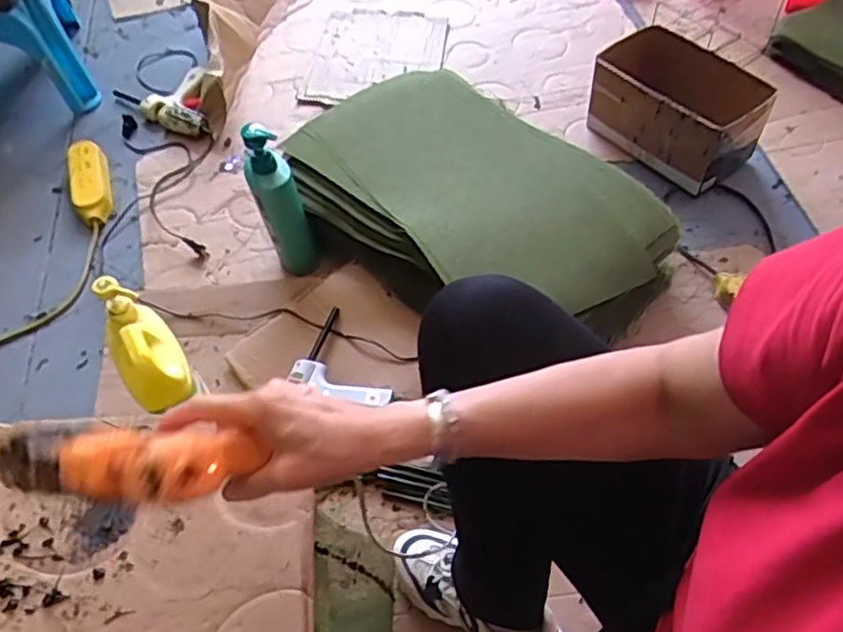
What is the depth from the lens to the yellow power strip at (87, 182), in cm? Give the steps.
Opposite edges: (84, 139), (95, 226)
Physical span parallel to the image plane ≈ 16.0 cm
Span in pixels = √((95 − 84)² + (226 − 139)²) = 88 px
Focal length ≈ 670 px
Depth = focal length × physical span / span in pixels = 670 × 16.0 / 88 = 121.8 cm
